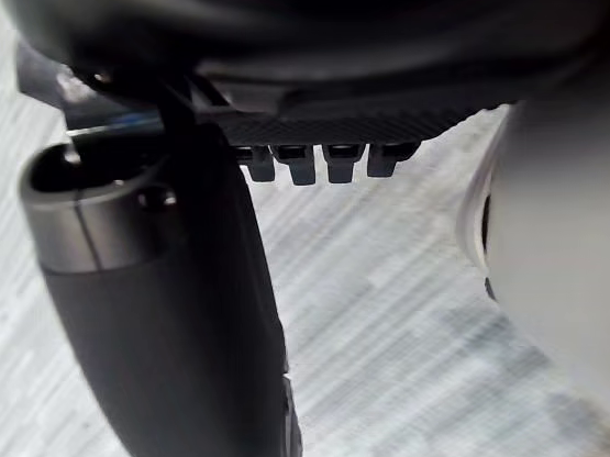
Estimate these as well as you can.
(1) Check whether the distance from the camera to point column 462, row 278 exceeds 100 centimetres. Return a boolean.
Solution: False
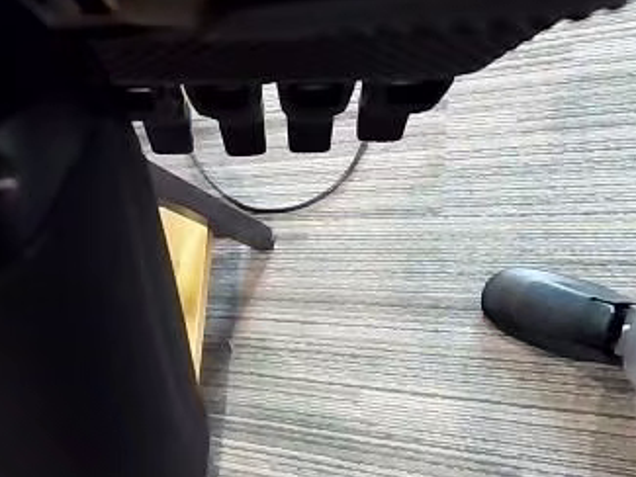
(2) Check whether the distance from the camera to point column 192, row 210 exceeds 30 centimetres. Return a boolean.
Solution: True
